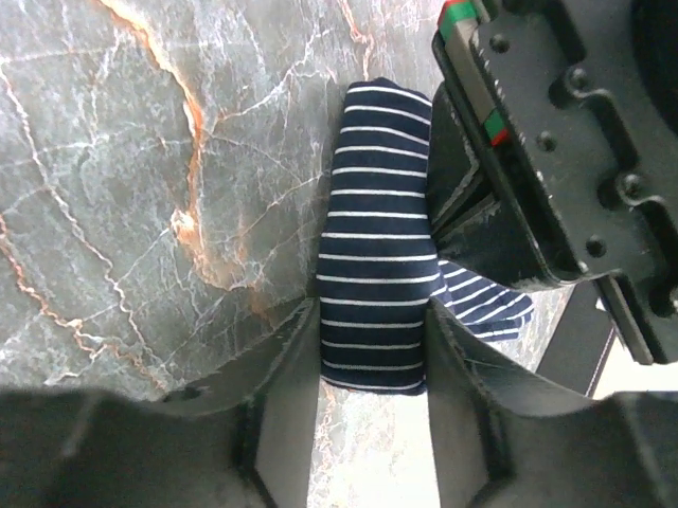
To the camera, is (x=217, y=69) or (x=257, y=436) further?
(x=217, y=69)

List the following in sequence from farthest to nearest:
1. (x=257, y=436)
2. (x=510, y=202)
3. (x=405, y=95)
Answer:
1. (x=405, y=95)
2. (x=510, y=202)
3. (x=257, y=436)

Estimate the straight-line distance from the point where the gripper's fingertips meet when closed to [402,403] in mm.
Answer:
89

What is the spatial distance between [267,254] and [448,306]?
59mm

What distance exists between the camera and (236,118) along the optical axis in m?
0.119

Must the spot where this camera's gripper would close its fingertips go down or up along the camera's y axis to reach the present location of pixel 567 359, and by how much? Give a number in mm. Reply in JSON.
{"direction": "down", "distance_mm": 75}

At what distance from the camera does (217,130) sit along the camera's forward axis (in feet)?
0.379

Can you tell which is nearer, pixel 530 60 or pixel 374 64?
pixel 530 60

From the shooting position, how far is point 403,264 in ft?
0.448

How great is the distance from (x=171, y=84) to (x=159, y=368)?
0.225 ft

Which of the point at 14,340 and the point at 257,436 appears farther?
the point at 14,340

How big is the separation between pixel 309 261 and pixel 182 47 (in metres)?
0.071

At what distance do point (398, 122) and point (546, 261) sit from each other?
0.239ft

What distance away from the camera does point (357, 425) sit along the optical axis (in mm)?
193

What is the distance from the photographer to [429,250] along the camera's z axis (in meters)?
0.138

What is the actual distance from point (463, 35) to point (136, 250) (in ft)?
0.276

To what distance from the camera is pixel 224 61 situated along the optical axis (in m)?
0.113

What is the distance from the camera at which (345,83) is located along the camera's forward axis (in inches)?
5.66

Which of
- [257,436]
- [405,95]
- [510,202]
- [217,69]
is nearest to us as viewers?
[257,436]

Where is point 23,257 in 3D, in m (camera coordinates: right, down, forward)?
(-0.060, 0.001, 0.092)

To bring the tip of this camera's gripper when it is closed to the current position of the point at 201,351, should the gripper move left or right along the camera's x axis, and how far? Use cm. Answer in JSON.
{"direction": "left", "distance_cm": 4.8}

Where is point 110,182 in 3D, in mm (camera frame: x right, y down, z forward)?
(-48, -15, 100)

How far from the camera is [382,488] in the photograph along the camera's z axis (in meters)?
0.221

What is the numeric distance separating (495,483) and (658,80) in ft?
0.225

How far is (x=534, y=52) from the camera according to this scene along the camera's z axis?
8.0 centimetres

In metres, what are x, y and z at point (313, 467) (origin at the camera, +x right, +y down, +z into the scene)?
(-0.010, 0.082, 0.176)

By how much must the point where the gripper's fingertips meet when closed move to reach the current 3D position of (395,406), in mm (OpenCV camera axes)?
(16, 55, 64)
